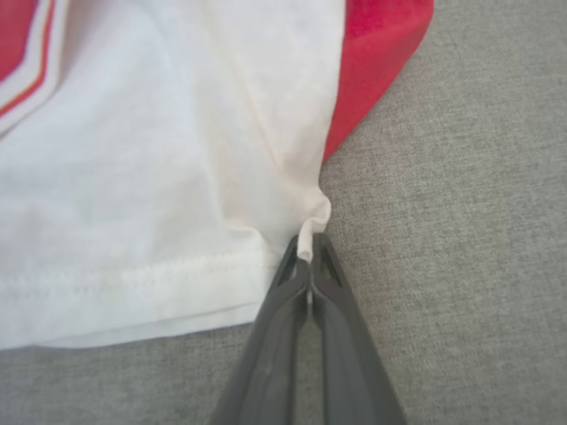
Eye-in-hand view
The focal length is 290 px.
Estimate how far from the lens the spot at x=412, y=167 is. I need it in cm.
10.2 cm.

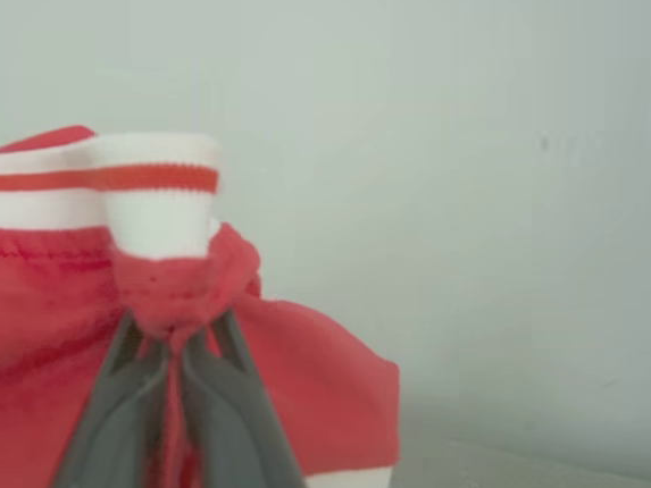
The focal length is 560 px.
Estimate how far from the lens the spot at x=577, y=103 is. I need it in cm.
52.7 cm.

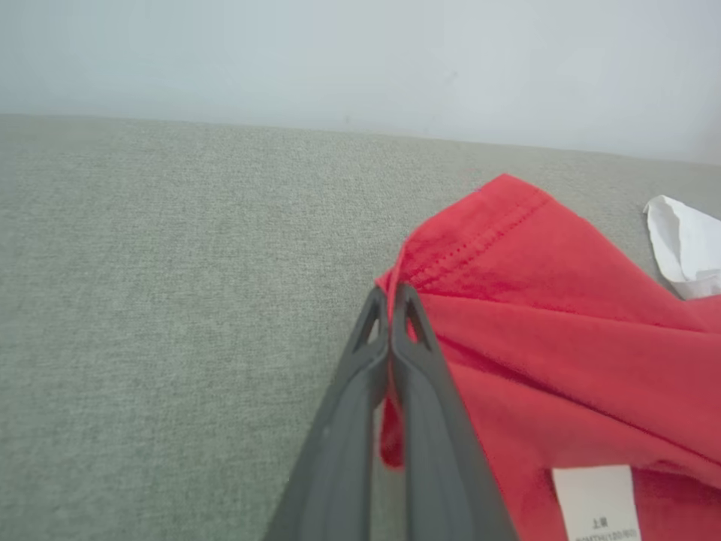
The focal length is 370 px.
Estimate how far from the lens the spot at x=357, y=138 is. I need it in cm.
27.8 cm.

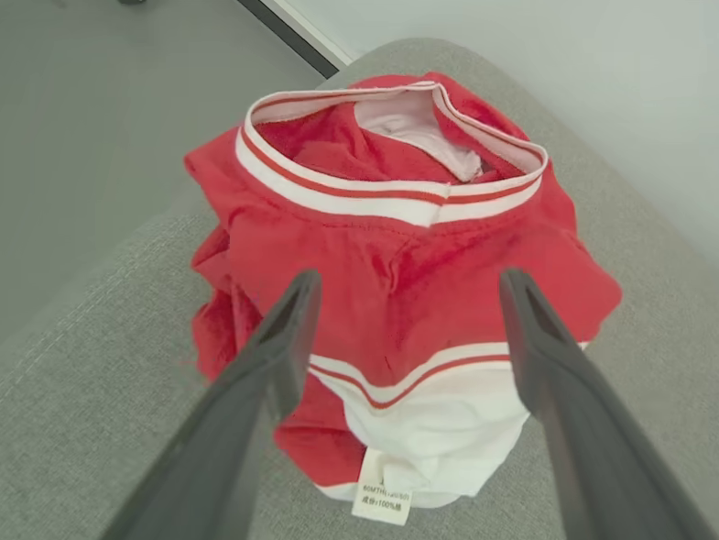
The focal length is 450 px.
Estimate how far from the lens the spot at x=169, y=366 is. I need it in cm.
23.7 cm.

